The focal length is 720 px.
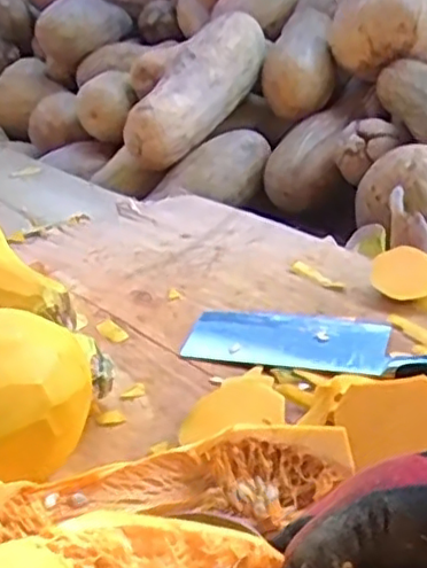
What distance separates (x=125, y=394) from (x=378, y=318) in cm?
23.9

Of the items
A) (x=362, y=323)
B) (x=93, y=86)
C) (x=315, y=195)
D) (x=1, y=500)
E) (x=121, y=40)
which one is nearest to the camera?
(x=1, y=500)

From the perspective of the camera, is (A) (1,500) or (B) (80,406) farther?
(B) (80,406)

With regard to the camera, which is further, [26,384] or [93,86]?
[93,86]

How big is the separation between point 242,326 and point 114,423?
0.161 meters

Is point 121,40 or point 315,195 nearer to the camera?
point 315,195

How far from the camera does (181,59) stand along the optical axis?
3.742ft

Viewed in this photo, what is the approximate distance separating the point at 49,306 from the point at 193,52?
2.189 feet

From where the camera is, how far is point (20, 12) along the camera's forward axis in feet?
7.191

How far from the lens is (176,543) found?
32.5 centimetres

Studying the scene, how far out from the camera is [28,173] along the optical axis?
1.089 metres

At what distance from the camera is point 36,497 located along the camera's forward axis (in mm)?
406

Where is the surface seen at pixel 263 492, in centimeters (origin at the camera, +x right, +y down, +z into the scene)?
(2.9, 12.1, 41.1)

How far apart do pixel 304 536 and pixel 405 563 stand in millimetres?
44

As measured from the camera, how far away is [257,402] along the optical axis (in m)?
0.567

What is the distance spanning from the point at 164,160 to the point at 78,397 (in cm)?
72.1

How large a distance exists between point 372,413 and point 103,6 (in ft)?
5.255

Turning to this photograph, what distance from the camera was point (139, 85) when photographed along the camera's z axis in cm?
123.7

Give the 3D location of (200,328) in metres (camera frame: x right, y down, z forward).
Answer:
(-0.012, 0.041, 0.665)

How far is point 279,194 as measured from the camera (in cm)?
106.8

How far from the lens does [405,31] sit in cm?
104.8

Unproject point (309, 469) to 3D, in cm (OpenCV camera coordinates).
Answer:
(5.7, 11.0, 42.1)

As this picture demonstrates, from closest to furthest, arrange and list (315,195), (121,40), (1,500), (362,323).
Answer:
(1,500) → (362,323) → (315,195) → (121,40)
